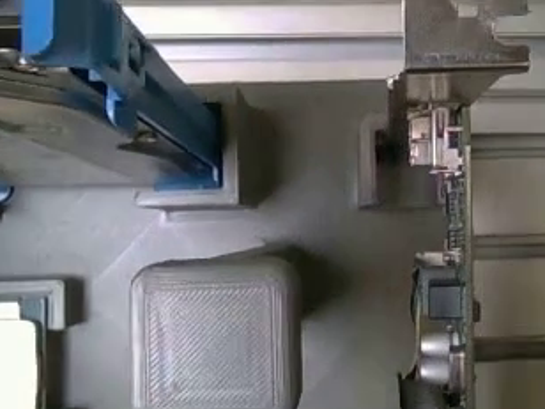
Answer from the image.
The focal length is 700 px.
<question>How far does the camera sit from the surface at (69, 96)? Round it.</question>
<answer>approximately 13 cm</answer>
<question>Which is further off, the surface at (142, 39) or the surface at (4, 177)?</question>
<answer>the surface at (4, 177)</answer>
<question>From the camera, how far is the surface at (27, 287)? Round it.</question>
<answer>approximately 27 cm</answer>
